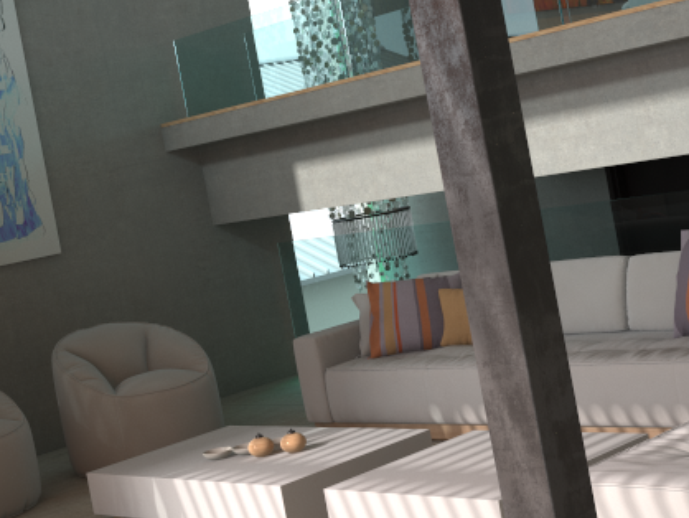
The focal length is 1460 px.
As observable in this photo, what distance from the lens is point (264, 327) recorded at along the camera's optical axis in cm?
1061

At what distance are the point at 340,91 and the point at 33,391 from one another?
9.01 feet

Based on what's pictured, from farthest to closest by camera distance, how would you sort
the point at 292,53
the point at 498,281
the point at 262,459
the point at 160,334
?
the point at 292,53 → the point at 160,334 → the point at 262,459 → the point at 498,281

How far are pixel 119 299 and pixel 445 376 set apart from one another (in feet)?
10.5

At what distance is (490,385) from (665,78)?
16.5ft

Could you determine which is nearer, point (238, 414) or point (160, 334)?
point (160, 334)

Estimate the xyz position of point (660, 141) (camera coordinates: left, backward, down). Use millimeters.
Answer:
(-1627, -7584, -612)

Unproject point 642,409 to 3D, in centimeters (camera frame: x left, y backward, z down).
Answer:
(-130, -648, 65)

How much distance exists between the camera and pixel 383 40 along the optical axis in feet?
28.7

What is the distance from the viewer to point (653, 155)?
7.63m

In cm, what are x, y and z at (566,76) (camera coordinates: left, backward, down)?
(-120, -793, -99)

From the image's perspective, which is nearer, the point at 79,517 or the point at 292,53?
the point at 79,517

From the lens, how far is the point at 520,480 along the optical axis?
2782mm

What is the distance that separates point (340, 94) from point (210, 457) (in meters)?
2.87

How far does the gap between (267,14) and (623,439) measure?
15.3 ft

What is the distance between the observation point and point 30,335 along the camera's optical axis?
9288mm

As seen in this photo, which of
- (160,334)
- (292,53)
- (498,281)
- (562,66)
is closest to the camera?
(498,281)

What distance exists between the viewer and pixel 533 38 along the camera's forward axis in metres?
7.67

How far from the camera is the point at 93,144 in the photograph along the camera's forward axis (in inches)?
382

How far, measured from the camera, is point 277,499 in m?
5.97

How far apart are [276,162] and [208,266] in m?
1.02

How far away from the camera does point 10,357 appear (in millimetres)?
9177
